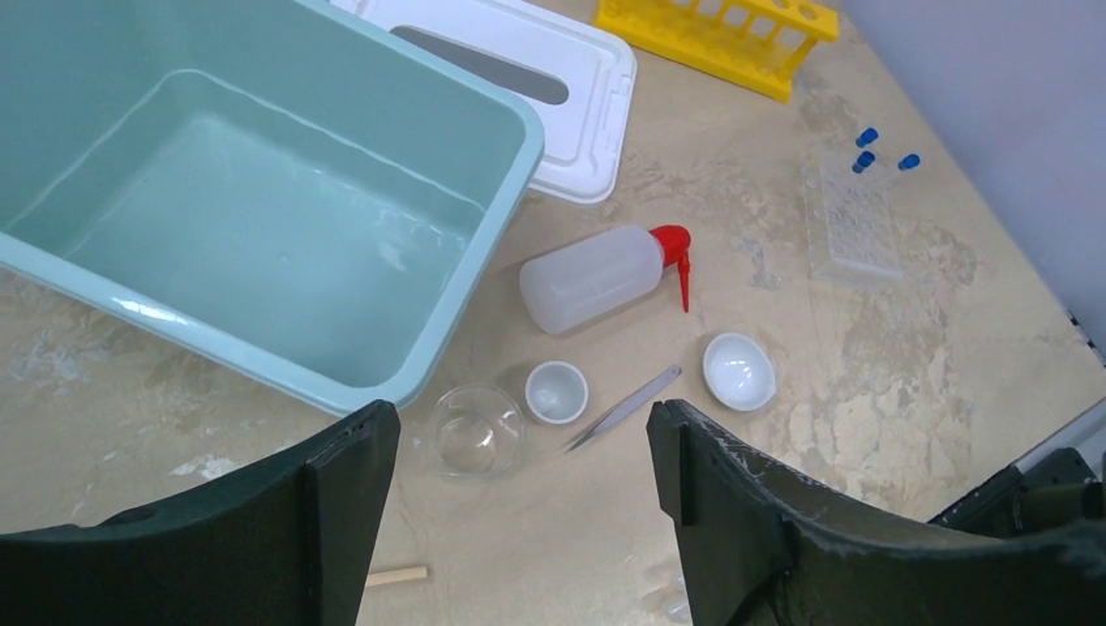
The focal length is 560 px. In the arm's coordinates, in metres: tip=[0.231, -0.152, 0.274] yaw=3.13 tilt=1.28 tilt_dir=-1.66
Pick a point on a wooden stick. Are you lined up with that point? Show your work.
Wooden stick: pixel (404, 574)
Going straight down, the gripper lands at: (454, 516)
Gap right in the image ≈ -0.029 m
Gap up in the image ≈ -0.037 m
Image right, in the arm's axes = (cos(yaw), sin(yaw)) = (cos(3.13), sin(3.13)) = (-1.000, 0.012)
Image up, in the arm's axes = (-sin(yaw), cos(yaw)) = (-0.012, -1.000)
Move = gap right × image right + gap up × image up = -0.029 × (-1.000, 0.012) + (-0.037) × (-0.012, -1.000) = (0.029, 0.037) m
Target = tip + move = (0.231, -0.152) + (0.029, 0.037) = (0.260, -0.115) m
Length of the move = √(0.029² + 0.037²) = 0.047 m
Lined up (within 0.02 m)? 0.047 ≥ 0.02, so no
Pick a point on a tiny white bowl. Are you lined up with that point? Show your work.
Tiny white bowl: pixel (738, 372)
Going straight down, the gripper lands at: (454, 516)
Gap right in the image ≈ 0.221 m
Gap up in the image ≈ 0.117 m
Image right, in the arm's axes = (cos(yaw), sin(yaw)) = (cos(3.13), sin(3.13)) = (-1.000, 0.012)
Image up, in the arm's axes = (-sin(yaw), cos(yaw)) = (-0.012, -1.000)
Move = gap right × image right + gap up × image up = 0.221 × (-1.000, 0.012) + 0.117 × (-0.012, -1.000) = (-0.222, -0.114) m
Target = tip + move = (0.231, -0.152) + (-0.222, -0.114) = (0.009, -0.266) m
Length of the move = √((-0.222)² + (-0.114)²) = 0.250 m
Lined up (within 0.02 m)? 0.250 ≥ 0.02, so no
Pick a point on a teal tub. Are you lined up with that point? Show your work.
Teal tub: pixel (266, 170)
Going straight down, the gripper lands at: (454, 516)
Gap right in the image ≈ -0.167 m
Gap up in the image ≈ 0.248 m
Image right, in the arm's axes = (cos(yaw), sin(yaw)) = (cos(3.13), sin(3.13)) = (-1.000, 0.012)
Image up, in the arm's axes = (-sin(yaw), cos(yaw)) = (-0.012, -1.000)
Move = gap right × image right + gap up × image up = -0.167 × (-1.000, 0.012) + 0.248 × (-0.012, -1.000) = (0.164, -0.250) m
Target = tip + move = (0.231, -0.152) + (0.164, -0.250) = (0.395, -0.402) m
Length of the move = √(0.164² + (-0.250)²) = 0.299 m
Lined up (within 0.02 m)? 0.299 ≥ 0.02, so no
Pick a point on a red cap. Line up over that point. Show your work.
Red cap: pixel (673, 238)
Going straight down, the gripper lands at: (454, 516)
Gap right in the image ≈ 0.157 m
Gap up in the image ≈ 0.217 m
Image right, in the arm's axes = (cos(yaw), sin(yaw)) = (cos(3.13), sin(3.13)) = (-1.000, 0.012)
Image up, in the arm's axes = (-sin(yaw), cos(yaw)) = (-0.012, -1.000)
Move = gap right × image right + gap up × image up = 0.157 × (-1.000, 0.012) + 0.217 × (-0.012, -1.000) = (-0.160, -0.215) m
Target = tip + move = (0.231, -0.152) + (-0.160, -0.215) = (0.071, -0.367) m
Length of the move = √((-0.160)² + (-0.215)²) = 0.268 m
Already lined up (within 0.02 m)? 0.268 ≥ 0.02, so no
